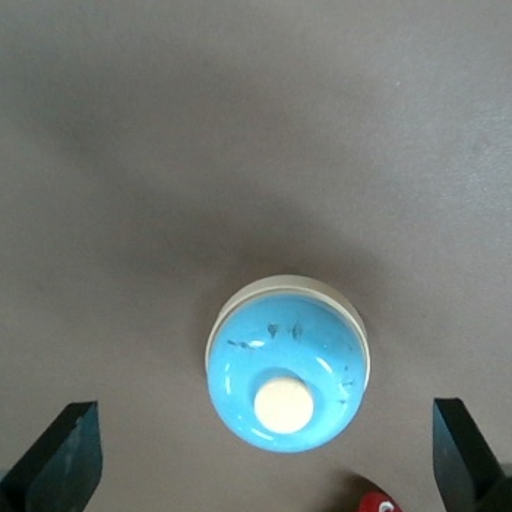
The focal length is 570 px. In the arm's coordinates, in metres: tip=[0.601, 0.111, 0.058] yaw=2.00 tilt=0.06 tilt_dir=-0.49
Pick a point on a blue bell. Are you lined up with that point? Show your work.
Blue bell: at (287, 363)
Spot straight below the gripper: (274, 368)
Error right in the image ≈ 0.004 m
Error up in the image ≈ 0.002 m
Image right, in the arm's axes = (cos(yaw), sin(yaw)) = (cos(2.00), sin(2.00)) = (-0.416, 0.909)
Image up, in the arm's axes = (-sin(yaw), cos(yaw)) = (-0.909, -0.416)
Move = error right × image right + error up × image up = 0.004 × (-0.416, 0.909) + 0.002 × (-0.909, -0.416) = (-0.003, 0.003) m
Target = tip + move = (0.601, 0.111) + (-0.003, 0.003) = (0.598, 0.114) m
Distance to move = √((-0.003)² + 0.003²) = 0.004 m
Lined up (within 0.02 m)? 0.004 < 0.02, so yes
